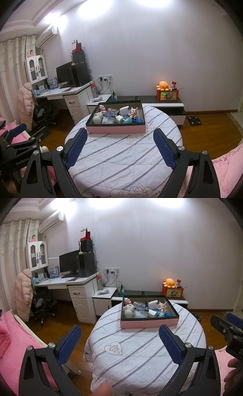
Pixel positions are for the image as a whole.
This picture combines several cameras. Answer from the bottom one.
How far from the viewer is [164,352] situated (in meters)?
0.27

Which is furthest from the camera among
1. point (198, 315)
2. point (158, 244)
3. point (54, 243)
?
point (54, 243)

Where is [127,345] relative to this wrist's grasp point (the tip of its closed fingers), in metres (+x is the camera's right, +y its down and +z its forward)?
(0.033, 0.143, 0.193)

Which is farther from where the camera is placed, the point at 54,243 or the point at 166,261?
the point at 54,243

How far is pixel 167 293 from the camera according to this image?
4.238 ft

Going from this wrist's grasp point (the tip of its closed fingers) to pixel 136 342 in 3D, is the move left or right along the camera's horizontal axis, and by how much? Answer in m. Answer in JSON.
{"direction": "right", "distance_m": 0.070}

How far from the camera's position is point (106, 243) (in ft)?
4.46

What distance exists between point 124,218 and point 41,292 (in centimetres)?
210.6

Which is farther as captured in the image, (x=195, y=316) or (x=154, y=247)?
(x=195, y=316)

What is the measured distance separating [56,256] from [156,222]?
2141 mm

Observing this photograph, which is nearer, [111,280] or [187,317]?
[187,317]

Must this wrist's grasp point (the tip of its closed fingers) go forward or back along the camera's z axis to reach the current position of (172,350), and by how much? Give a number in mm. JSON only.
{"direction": "back", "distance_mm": 62}

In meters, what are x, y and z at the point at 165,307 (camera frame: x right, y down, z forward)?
(0.241, 0.048, 0.446)

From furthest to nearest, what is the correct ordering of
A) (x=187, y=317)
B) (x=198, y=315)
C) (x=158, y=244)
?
1. (x=198, y=315)
2. (x=158, y=244)
3. (x=187, y=317)

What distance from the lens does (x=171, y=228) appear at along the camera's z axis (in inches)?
39.56

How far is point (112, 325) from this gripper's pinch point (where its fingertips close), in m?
0.32

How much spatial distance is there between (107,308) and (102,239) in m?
1.15

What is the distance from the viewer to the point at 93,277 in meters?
1.41

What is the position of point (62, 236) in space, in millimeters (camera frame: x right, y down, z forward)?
(-1207, -1325, 1403)

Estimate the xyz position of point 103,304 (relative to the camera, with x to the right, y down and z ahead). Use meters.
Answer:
(-0.244, 0.095, 1.416)

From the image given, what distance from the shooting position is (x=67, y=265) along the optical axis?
147.9 cm

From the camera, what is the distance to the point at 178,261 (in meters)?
1.23

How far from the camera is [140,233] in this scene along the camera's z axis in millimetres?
1184

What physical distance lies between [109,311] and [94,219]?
1648 millimetres

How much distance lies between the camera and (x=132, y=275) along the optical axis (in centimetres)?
151.2

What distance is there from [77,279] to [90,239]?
2.165ft

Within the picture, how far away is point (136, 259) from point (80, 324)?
4.632 feet
